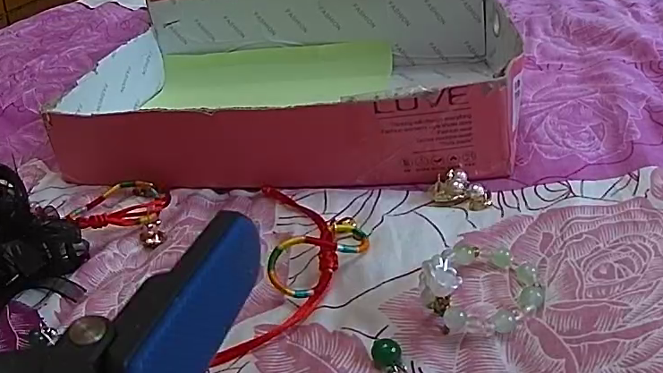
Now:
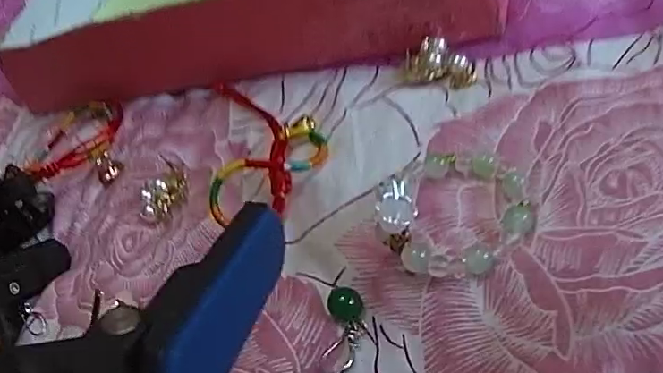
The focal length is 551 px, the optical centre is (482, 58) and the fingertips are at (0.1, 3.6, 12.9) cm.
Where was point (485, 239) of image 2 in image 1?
[504, 311]
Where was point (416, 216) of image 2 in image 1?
[458, 284]
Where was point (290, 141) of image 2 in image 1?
[335, 234]
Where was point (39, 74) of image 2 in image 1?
[87, 145]
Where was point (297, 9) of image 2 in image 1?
[350, 131]
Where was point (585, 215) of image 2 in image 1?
[582, 291]
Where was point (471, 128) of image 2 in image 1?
[488, 237]
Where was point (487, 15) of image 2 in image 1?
[501, 157]
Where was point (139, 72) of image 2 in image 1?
[189, 163]
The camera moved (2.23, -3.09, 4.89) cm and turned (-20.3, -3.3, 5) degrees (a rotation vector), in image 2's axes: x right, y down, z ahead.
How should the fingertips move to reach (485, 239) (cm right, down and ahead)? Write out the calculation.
In image 1: (504, 311)
Lens distortion: too large to triangulate
Depth ≈ 14.5 cm
Right of the camera = (x - centre x) · depth / focal length = (485 - 482) · 14.5 / 551 = 0.1 cm
Down from the camera = (y - centre y) · depth / focal length = (239 - 58) · 14.5 / 551 = 4.8 cm
From the fingertips = (right, down, depth) - fingertips = (0.1, 4.8, 14.5) - (0.1, 3.6, 12.9) = (0.0, 1.2, 1.6) cm
Between the fingers? maybe
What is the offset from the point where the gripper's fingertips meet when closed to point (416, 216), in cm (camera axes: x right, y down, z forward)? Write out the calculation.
In image 1: (458, 284)
Lens distortion: too large to triangulate
Depth ≈ 15.6 cm
Right of the camera = (x - centre x) · depth / focal length = (416 - 482) · 15.6 / 551 = -1.9 cm
Down from the camera = (y - centre y) · depth / focal length = (216 - 58) · 15.6 / 551 = 4.5 cm
From the fingertips = (right, down, depth) - fingertips = (-1.9, 4.5, 15.6) - (0.1, 3.6, 12.9) = (-2.0, 0.9, 2.7) cm
Between the fingers? no
